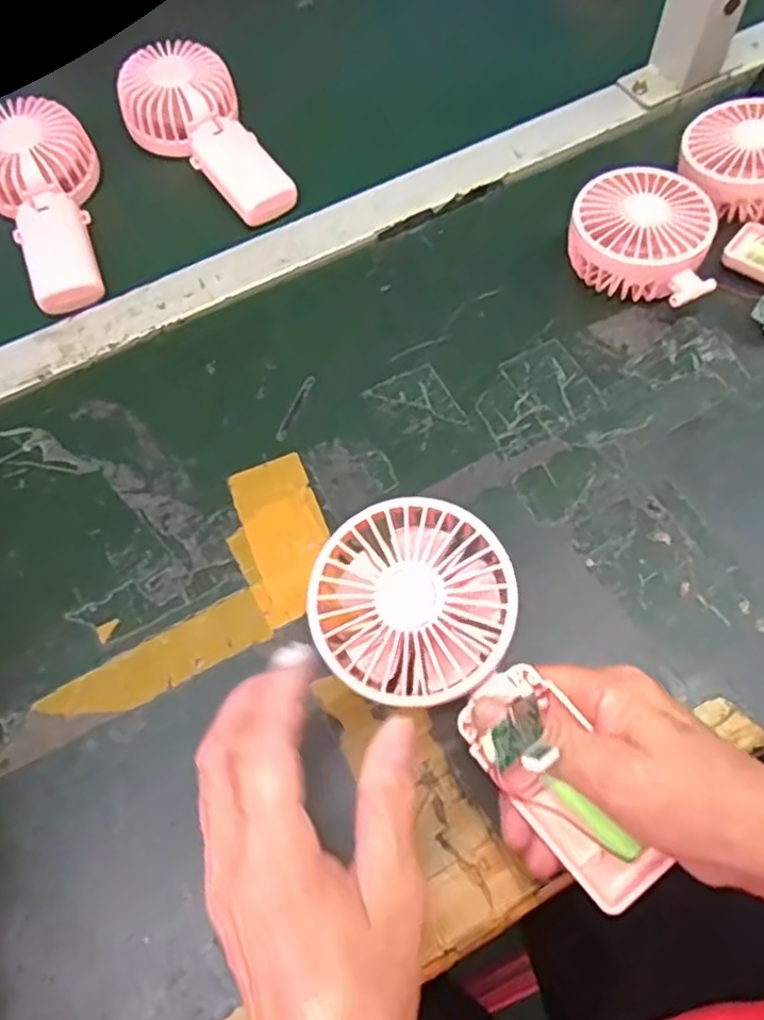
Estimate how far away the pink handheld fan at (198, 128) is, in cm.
53.5
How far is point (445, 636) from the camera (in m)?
0.274
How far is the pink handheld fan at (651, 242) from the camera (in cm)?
48.6
